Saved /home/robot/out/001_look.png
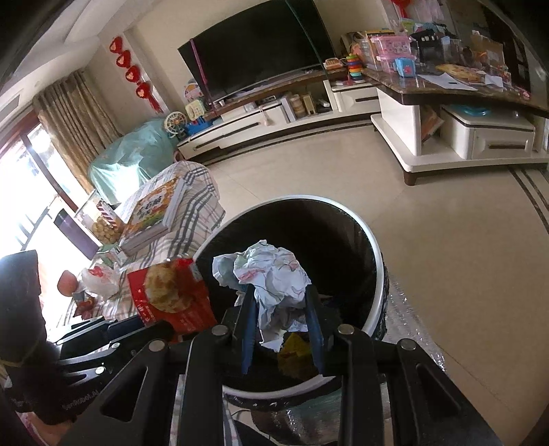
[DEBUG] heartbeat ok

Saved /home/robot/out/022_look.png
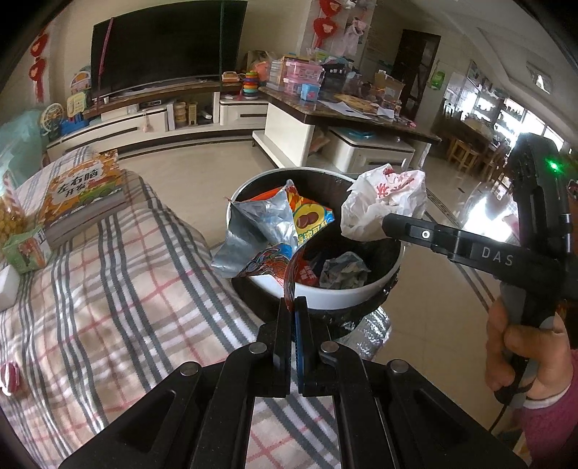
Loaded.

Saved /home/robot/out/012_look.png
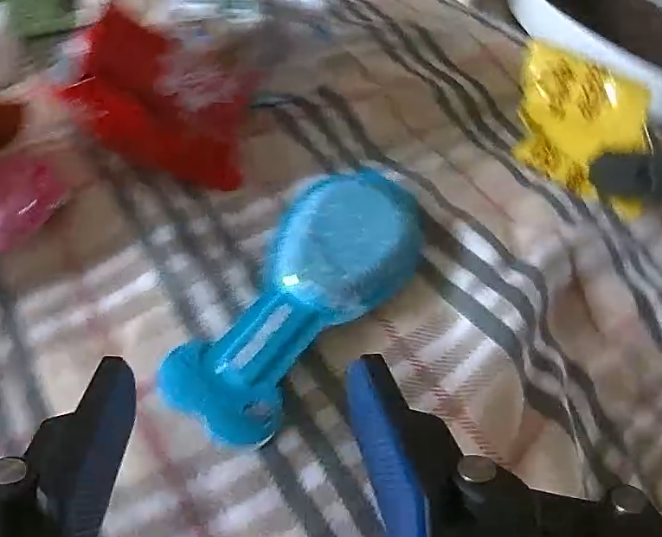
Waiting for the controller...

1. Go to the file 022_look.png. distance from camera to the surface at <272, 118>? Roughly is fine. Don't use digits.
one thousand two hundred one millimetres
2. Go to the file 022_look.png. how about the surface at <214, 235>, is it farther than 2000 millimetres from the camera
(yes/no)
no
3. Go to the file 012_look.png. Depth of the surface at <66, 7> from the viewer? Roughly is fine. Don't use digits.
two hundred thirty-three millimetres
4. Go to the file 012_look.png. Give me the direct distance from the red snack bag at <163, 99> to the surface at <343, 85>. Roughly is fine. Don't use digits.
one hundred ten millimetres
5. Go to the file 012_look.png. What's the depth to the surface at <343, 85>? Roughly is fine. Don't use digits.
two hundred forty-five millimetres
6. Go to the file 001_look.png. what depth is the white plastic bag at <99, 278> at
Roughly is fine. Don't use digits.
two hundred sixty millimetres
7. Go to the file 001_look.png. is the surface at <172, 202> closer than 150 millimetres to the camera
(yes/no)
no
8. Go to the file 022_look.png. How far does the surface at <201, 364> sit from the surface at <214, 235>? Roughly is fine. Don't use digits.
eight hundred six millimetres
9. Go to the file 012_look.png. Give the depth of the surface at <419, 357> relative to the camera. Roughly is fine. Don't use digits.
one hundred sixty-eight millimetres
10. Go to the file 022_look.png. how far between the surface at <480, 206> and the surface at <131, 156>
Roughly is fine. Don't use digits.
three thousand three hundred eighteen millimetres
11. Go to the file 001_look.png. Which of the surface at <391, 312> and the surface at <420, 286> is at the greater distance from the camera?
the surface at <420, 286>
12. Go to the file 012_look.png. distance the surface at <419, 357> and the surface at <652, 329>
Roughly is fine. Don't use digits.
one hundred six millimetres
